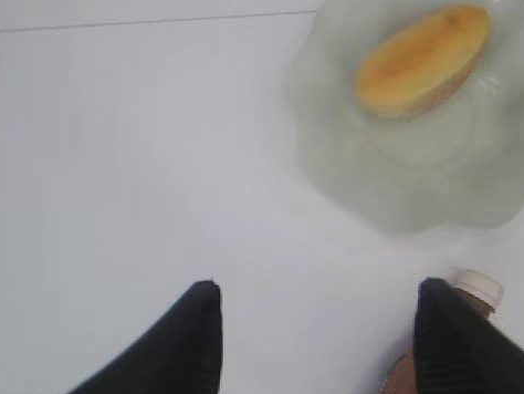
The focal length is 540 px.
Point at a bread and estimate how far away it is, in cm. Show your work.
Position in the image: (426, 61)
Endpoints: (362, 103), (489, 24)
Span in pixels = sqrt((489 - 362)^2 + (103 - 24)^2) = 150 px
Real span ≈ 11.2 cm
Depth = focal length * real span / span in pixels = 540 * 11.2 / 150 = 40.3 cm
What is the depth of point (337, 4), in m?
0.419
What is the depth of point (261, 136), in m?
0.460
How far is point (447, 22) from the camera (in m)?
0.403
